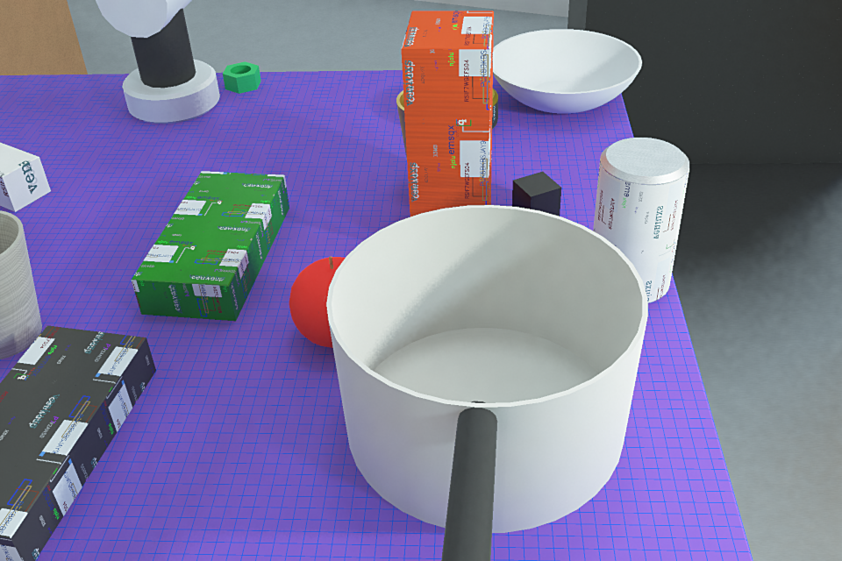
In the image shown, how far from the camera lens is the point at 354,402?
55.2cm

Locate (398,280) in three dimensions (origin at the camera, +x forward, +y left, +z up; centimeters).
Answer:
(65.7, 1.6, 0.0)

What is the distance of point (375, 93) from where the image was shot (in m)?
1.050

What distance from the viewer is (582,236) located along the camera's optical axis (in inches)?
24.49

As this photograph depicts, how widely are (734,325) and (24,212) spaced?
1.544 m

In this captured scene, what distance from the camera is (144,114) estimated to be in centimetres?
100.3

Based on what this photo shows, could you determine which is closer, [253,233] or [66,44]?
[253,233]

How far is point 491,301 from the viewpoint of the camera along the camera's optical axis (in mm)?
694

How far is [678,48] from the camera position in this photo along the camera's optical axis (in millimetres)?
2305

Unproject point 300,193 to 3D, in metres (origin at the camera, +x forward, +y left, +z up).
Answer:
(0.884, 0.118, 0.086)

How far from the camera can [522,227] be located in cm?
64.8

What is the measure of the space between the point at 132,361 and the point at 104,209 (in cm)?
27.5

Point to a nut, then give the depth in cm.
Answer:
(241, 77), 105.3 cm

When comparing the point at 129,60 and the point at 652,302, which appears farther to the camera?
the point at 129,60

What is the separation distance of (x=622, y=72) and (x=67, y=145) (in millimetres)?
617

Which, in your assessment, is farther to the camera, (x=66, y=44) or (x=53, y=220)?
(x=66, y=44)

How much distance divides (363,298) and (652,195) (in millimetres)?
224

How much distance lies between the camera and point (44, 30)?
8.023 feet
